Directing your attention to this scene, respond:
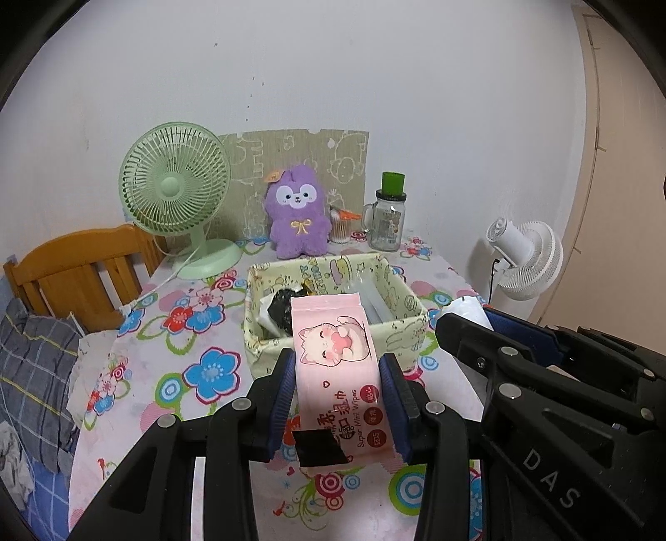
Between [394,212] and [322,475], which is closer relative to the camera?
[322,475]

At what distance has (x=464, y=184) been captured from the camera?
2.264 ft

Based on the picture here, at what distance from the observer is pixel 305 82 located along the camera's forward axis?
455 mm

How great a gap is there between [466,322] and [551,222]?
1263 millimetres

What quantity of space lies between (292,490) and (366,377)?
18.2cm

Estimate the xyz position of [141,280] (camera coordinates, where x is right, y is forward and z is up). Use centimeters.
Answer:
(-59.8, 62.4, 3.2)

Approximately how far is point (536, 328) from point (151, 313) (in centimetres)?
52.9

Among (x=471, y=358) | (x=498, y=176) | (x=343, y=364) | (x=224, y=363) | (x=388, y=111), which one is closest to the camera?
(x=471, y=358)

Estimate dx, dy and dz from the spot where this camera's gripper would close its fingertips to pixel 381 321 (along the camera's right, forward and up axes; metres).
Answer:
(0.056, 0.180, -0.003)

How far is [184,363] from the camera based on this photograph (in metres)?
0.307

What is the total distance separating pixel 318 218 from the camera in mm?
553

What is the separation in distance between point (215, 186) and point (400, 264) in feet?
1.359

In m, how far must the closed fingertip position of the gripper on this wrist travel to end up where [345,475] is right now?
0.169

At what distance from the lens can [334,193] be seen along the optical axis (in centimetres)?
63.8

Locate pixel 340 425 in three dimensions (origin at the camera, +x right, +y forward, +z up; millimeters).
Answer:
(2, 99, -58)

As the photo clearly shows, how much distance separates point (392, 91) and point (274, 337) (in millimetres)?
644

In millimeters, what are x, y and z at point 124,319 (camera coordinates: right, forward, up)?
(-406, 365, -55)

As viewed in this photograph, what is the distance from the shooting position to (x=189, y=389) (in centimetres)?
27.6

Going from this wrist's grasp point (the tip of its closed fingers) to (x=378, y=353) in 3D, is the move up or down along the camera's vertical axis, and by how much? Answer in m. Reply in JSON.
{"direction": "down", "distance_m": 0.032}

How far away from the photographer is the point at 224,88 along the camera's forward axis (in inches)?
16.42

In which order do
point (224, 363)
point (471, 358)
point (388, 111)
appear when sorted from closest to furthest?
point (471, 358)
point (224, 363)
point (388, 111)

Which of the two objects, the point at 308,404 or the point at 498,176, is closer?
the point at 308,404

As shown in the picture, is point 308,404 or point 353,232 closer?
point 308,404

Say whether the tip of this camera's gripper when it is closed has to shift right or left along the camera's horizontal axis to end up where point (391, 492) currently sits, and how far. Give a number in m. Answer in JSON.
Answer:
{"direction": "right", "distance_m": 0.054}

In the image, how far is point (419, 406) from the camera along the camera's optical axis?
7.7 cm

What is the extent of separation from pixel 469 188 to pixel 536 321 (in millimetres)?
924

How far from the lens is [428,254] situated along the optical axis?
610 mm
